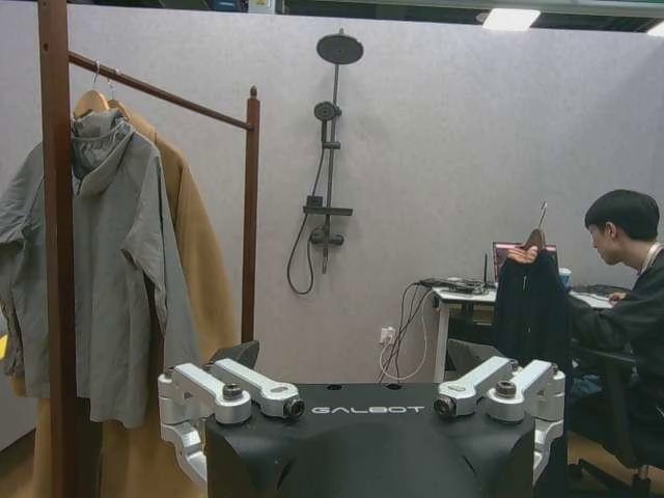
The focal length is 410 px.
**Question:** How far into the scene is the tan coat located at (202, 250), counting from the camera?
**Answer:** approx. 0.91 m

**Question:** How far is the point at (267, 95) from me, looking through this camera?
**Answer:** approx. 2.31 m

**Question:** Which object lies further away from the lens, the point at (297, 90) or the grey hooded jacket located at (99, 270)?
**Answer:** the point at (297, 90)

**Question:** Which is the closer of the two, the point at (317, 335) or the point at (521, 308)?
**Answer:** the point at (521, 308)

